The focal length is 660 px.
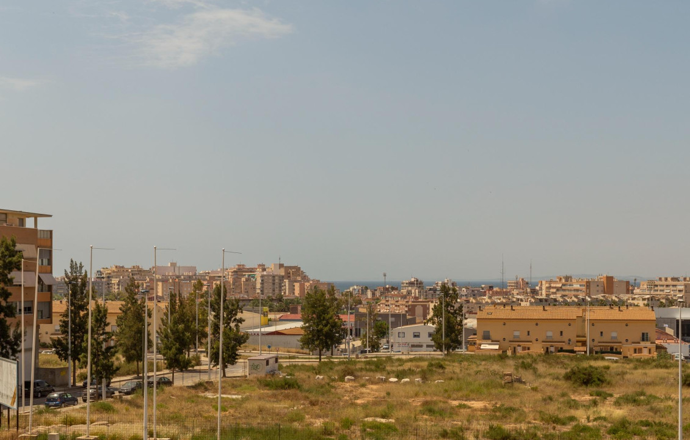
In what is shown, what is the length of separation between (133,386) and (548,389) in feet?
108

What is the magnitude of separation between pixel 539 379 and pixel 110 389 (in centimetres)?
3609

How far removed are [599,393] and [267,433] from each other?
27.1m

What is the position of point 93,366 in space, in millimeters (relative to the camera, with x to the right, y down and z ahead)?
(-18379, 10671, 48281)

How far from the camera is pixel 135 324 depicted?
58.8 m

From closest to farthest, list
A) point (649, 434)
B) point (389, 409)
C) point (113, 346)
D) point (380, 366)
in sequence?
point (649, 434)
point (389, 409)
point (113, 346)
point (380, 366)

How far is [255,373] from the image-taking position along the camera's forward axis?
204 feet

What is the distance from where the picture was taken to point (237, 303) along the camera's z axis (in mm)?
60469

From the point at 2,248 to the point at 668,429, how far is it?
135 feet

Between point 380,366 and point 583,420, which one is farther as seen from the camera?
point 380,366

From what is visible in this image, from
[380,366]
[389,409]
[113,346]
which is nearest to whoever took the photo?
[389,409]

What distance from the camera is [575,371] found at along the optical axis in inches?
2172

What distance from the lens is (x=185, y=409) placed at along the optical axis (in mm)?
41219

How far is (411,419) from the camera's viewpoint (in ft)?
125

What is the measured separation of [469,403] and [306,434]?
16051mm

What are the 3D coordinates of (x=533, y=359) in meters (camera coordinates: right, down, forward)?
(20.94, 15.44, 73.56)

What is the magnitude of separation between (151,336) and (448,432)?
52.5 metres

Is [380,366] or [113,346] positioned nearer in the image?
[113,346]

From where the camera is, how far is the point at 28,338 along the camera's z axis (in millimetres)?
57812

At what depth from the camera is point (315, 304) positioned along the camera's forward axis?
74.9 m

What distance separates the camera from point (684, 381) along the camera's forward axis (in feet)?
172

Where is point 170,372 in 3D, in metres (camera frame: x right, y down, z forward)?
(-17.78, 15.54, 67.50)

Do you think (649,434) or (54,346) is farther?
(54,346)
